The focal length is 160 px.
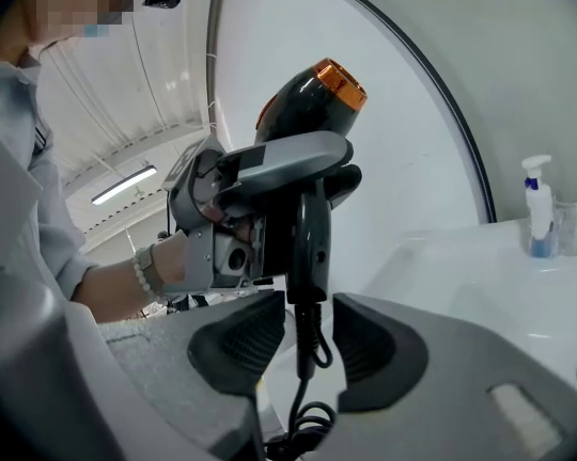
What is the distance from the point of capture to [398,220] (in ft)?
1.415

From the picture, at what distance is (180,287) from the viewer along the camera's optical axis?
0.384ft

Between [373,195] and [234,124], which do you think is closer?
[373,195]

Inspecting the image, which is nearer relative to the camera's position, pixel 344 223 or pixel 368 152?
pixel 368 152

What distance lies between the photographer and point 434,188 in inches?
11.55

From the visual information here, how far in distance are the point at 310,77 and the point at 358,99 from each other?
46mm

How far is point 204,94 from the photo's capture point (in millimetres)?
1438

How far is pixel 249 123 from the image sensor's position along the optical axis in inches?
41.04

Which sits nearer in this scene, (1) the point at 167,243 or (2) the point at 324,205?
(2) the point at 324,205

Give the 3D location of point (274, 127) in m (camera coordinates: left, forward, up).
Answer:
(0.015, 0.136, 0.098)

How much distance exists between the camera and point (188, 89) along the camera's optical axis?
1417 mm

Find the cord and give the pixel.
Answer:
(298, 399)

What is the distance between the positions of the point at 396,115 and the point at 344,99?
33.1cm

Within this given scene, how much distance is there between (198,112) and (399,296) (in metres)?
2.927

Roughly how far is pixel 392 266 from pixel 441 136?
1.135ft

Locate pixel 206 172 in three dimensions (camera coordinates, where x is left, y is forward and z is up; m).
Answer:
(0.074, 0.132, 0.051)

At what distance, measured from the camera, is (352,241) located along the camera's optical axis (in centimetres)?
68.2

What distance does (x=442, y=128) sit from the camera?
0.211 meters
